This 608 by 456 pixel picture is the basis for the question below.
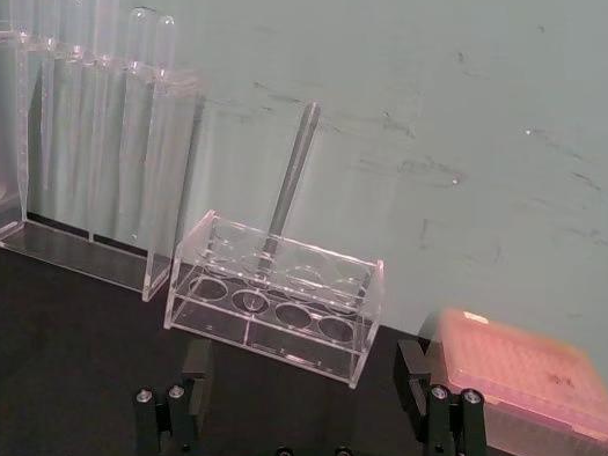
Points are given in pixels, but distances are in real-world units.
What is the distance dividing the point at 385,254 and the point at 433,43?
0.176m

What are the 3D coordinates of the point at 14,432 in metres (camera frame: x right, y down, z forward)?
(-0.162, 0.115, 0.251)

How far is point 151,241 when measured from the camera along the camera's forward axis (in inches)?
16.08

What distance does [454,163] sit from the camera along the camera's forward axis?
1.199 feet

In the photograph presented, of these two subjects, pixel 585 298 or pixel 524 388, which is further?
pixel 585 298

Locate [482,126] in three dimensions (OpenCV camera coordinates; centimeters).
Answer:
(13.6, -7.8, 35.1)

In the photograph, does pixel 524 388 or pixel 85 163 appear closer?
pixel 524 388

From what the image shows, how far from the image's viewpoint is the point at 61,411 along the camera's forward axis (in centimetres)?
26.9

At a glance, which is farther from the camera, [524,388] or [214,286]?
[214,286]

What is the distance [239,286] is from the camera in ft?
1.319

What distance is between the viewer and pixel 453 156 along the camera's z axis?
0.364m

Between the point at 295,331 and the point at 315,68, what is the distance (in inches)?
8.28

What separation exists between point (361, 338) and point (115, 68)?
0.913 ft

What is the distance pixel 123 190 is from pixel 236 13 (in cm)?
19.1

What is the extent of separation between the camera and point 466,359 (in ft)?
1.109

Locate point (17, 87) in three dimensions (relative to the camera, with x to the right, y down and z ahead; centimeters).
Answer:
(-22.4, -11.0, 34.0)

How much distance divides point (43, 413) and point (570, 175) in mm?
399

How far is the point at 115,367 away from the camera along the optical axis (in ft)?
1.009

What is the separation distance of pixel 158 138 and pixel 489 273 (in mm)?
302

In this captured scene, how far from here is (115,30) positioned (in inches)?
12.39

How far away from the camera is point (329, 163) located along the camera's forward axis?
38.1 cm
